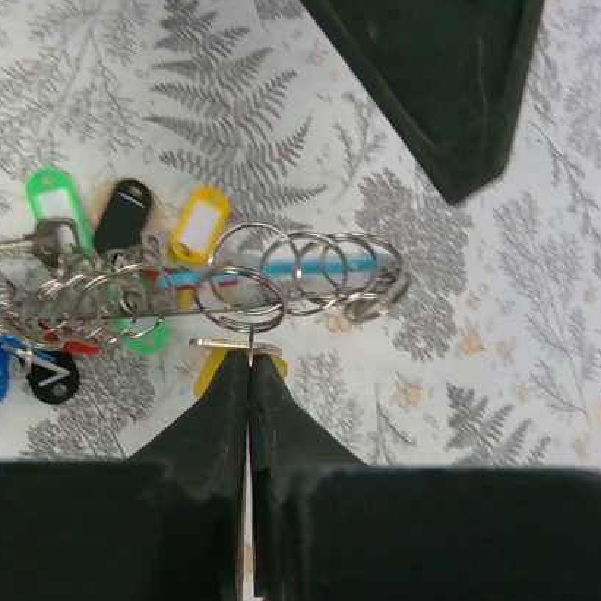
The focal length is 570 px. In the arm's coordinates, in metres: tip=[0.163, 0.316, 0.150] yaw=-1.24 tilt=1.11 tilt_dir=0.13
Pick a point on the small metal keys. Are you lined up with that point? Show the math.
Small metal keys: pixel (59, 322)
Where the gripper would land if lowered vertically: (144, 388)
Error right in the image ≈ -0.041 m
Error up in the image ≈ 0.031 m
Image right, in the arm's axes = (cos(yaw), sin(yaw)) = (cos(-1.24), sin(-1.24)) = (0.325, -0.946)
Image up, in the arm's axes = (-sin(yaw), cos(yaw)) = (0.946, 0.325)
Move = error right × image right + error up × image up = -0.041 × (0.325, -0.946) + 0.031 × (0.946, 0.325) = (0.016, 0.049) m
Target = tip + move = (0.163, 0.316) + (0.016, 0.049) = (0.179, 0.365) m
Length of the move = √(0.016² + 0.049²) = 0.052 m
Lined up (within 0.02 m)? 0.052 ≥ 0.02, so no
